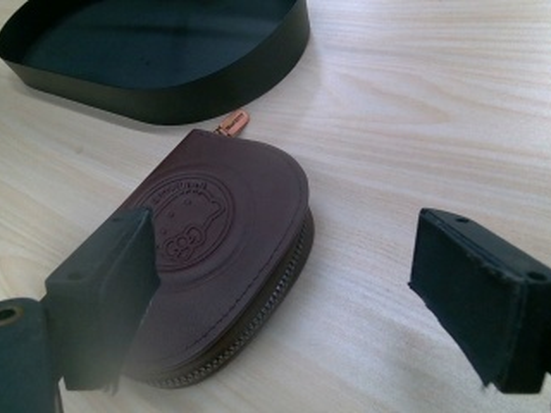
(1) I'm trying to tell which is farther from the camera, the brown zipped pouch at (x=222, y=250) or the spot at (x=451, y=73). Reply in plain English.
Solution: That's the spot at (x=451, y=73).
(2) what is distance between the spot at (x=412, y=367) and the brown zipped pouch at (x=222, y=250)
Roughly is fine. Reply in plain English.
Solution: Straight line: 3 inches.
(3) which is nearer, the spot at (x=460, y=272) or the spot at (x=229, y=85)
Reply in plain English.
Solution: The spot at (x=460, y=272), it seems.
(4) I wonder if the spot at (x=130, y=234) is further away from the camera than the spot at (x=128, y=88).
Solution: no
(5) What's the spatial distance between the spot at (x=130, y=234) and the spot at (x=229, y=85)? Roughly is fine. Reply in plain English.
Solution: roughly 6 inches
